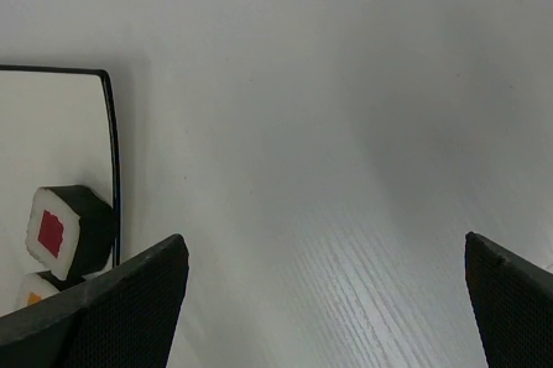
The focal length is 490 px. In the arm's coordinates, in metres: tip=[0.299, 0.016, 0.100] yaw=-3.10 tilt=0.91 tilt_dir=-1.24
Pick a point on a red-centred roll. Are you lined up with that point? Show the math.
Red-centred roll: pixel (62, 231)
Spot straight below the gripper: (390, 218)
Error right in the image ≈ -0.167 m
Error up in the image ≈ -0.008 m
Image right, in the arm's axes = (cos(yaw), sin(yaw)) = (cos(-3.10), sin(-3.10)) = (-0.999, -0.042)
Image up, in the arm's axes = (-sin(yaw), cos(yaw)) = (0.042, -0.999)
Move = error right * image right + error up * image up = -0.167 * (-0.999, -0.042) + (-0.008) * (0.042, -0.999) = (0.166, 0.015) m
Target = tip + move = (0.299, 0.016) + (0.166, 0.015) = (0.465, 0.031) m
Length of the move = sqrt(0.166^2 + 0.015^2) = 0.167 m
Lined up (within 0.02 m)? 0.167 >= 0.02, so no
